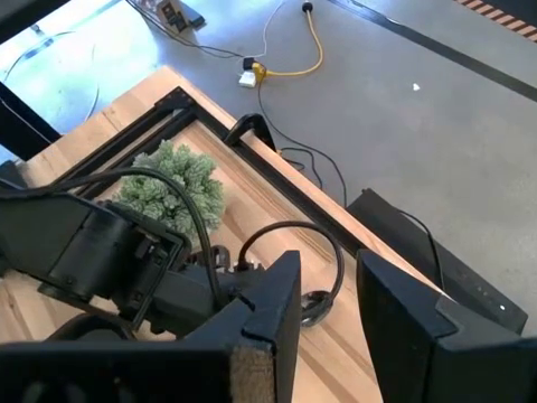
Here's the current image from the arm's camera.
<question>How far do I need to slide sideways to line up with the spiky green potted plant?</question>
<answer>19.7 centimeters left</answer>
